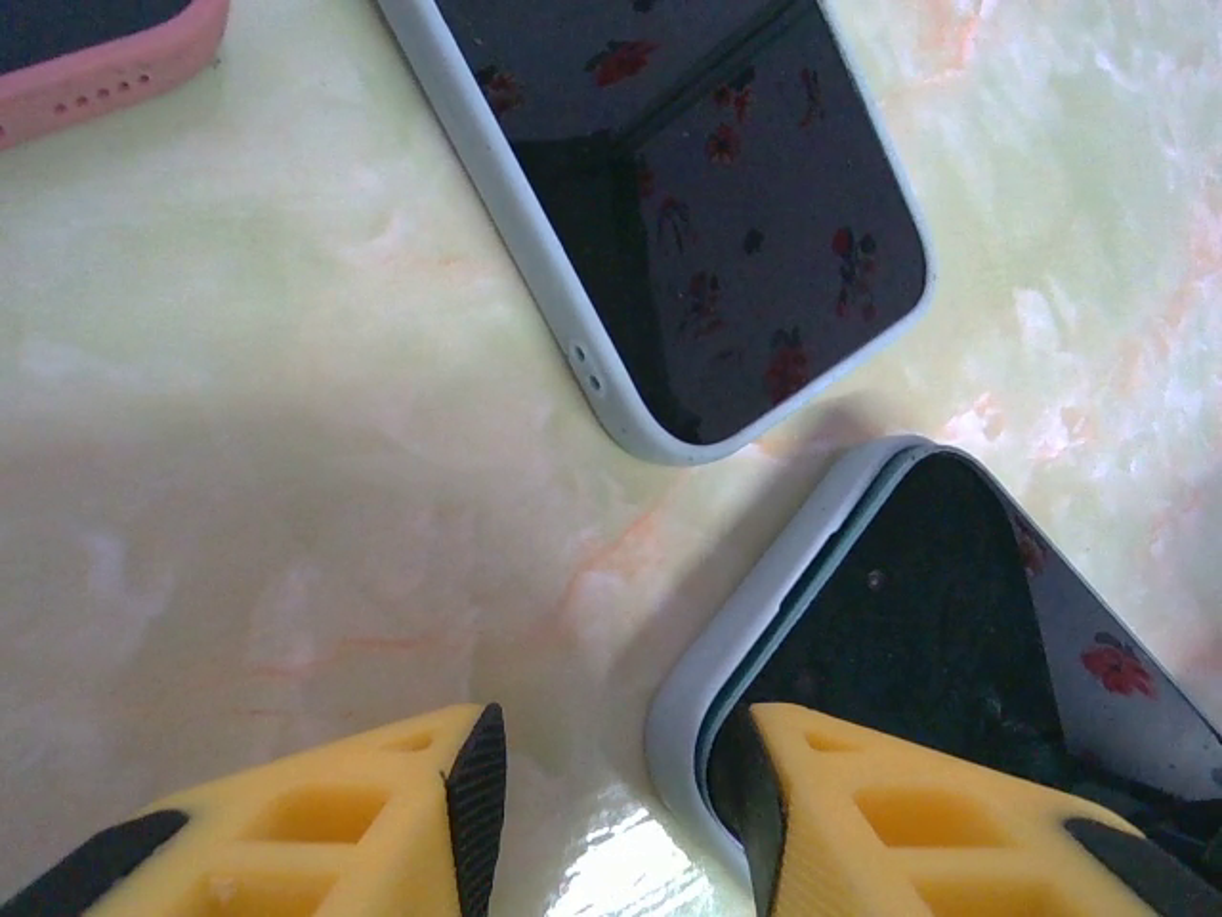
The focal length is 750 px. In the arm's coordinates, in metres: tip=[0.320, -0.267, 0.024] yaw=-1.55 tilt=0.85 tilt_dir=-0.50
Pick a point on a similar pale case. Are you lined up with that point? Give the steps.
Similar pale case: pixel (707, 213)
Where the gripper would land if lowered straight down: (584, 685)
Gap right in the picture ≈ 0.012 m
Gap up in the picture ≈ 0.068 m
Picture right, in the arm's axes = (cos(yaw), sin(yaw)) = (cos(-1.55), sin(-1.55)) = (0.021, -1.000)
Picture up, in the arm's axes = (-sin(yaw), cos(yaw)) = (1.000, 0.021)
Move = gap right × picture right + gap up × picture up = 0.012 × (0.021, -1.000) + 0.068 × (1.000, 0.021) = (0.068, -0.011) m
New position = tip + move = (0.320, -0.267) + (0.068, -0.011) = (0.388, -0.278) m
Length of the move = √(0.068² + (-0.011)²) = 0.069 m
Lined up (within 0.02 m)? 0.069 ≥ 0.02, so no
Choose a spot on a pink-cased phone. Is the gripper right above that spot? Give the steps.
Pink-cased phone: pixel (96, 50)
Where the gripper would land if lowered straight down: (584, 685)
Gap right in the picture ≈ -0.064 m
Gap up in the picture ≈ 0.065 m
Picture right, in the arm's axes = (cos(yaw), sin(yaw)) = (cos(-1.55), sin(-1.55)) = (0.021, -1.000)
Picture up, in the arm's axes = (-sin(yaw), cos(yaw)) = (1.000, 0.021)
Move = gap right × picture right + gap up × picture up = -0.064 × (0.021, -1.000) + 0.065 × (1.000, 0.021) = (0.064, 0.065) m
New position = tip + move = (0.320, -0.267) + (0.064, 0.065) = (0.384, -0.202) m
Length of the move = √(0.064² + 0.065²) = 0.091 m
Lined up (within 0.02 m)? 0.091 ≥ 0.02, so no
